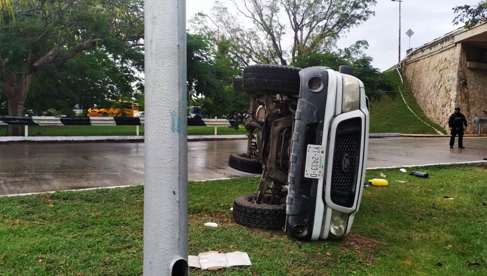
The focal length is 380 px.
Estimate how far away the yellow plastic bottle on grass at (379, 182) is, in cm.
674.6
